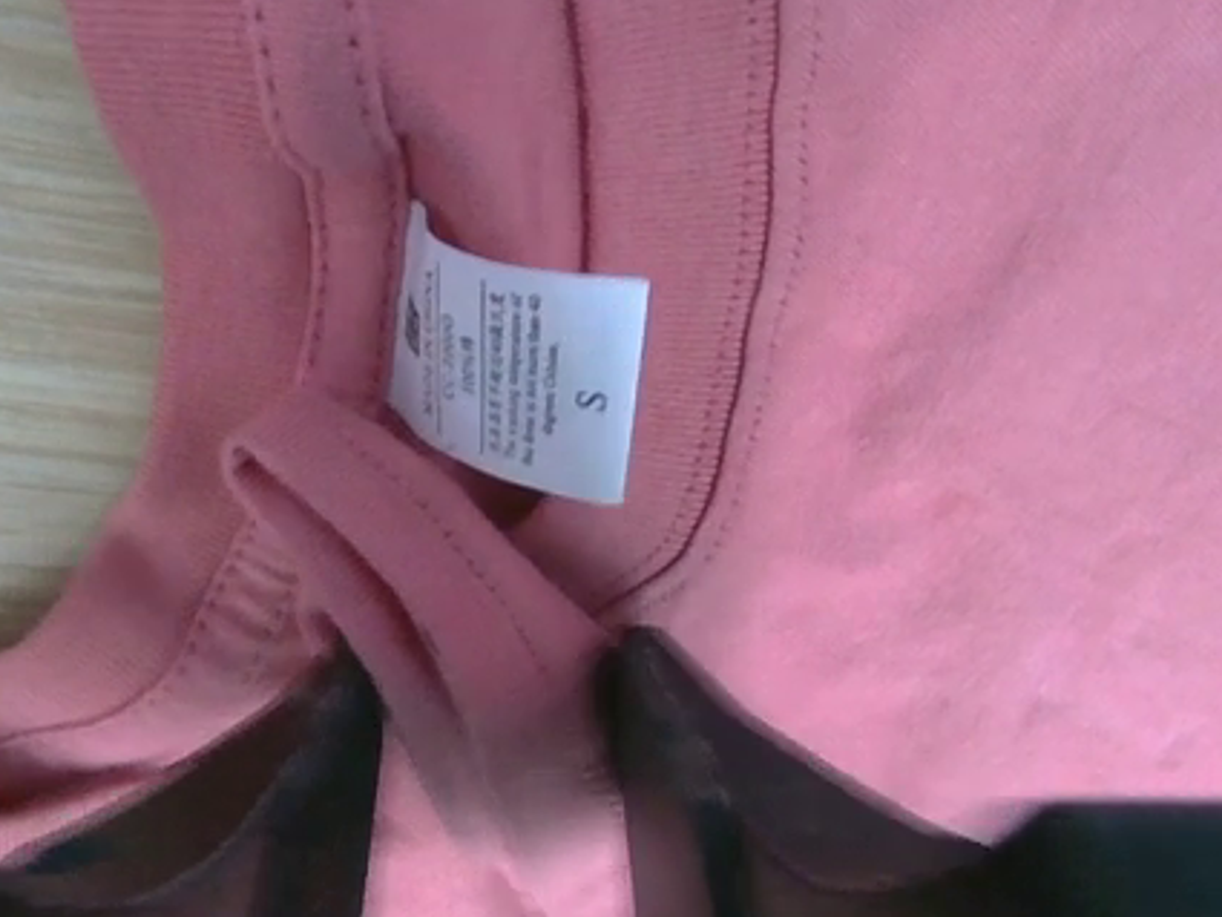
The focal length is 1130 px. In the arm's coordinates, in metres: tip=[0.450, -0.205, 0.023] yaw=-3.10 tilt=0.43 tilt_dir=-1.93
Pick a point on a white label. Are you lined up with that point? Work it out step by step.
White label: pixel (516, 360)
Going straight down, the gripper lands at: (509, 641)
Gap right in the picture ≈ 0.000 m
Gap up in the picture ≈ 0.042 m
Picture right, in the arm's axes = (cos(yaw), sin(yaw)) = (cos(-3.10), sin(-3.10)) = (-0.999, -0.042)
Picture up, in the arm's axes = (-sin(yaw), cos(yaw)) = (0.042, -0.999)
Move = gap right × picture right + gap up × picture up = 0.000 × (-0.999, -0.042) + 0.042 × (0.042, -0.999) = (0.002, -0.042) m
Target = tip + move = (0.450, -0.205) + (0.002, -0.042) = (0.452, -0.247) m
Length of the move = √(0.002² + (-0.042)²) = 0.042 m
Lined up (within 0.02 m)? 0.042 ≥ 0.02, so no
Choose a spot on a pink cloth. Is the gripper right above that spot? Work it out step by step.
Pink cloth: pixel (1013, 139)
Going straight down, the gripper lands at: (509, 641)
Gap right in the picture ≈ 0.061 m
Gap up in the picture ≈ 0.063 m
Picture right, in the arm's axes = (cos(yaw), sin(yaw)) = (cos(-3.10), sin(-3.10)) = (-0.999, -0.042)
Picture up, in the arm's axes = (-sin(yaw), cos(yaw)) = (0.042, -0.999)
Move = gap right × picture right + gap up × picture up = 0.061 × (-0.999, -0.042) + 0.063 × (0.042, -0.999) = (-0.058, -0.065) m
Target = tip + move = (0.450, -0.205) + (-0.058, -0.065) = (0.392, -0.270) m
Length of the move = √((-0.058)² + (-0.065)²) = 0.087 m
Lined up (within 0.02 m)? 0.087 ≥ 0.02, so no
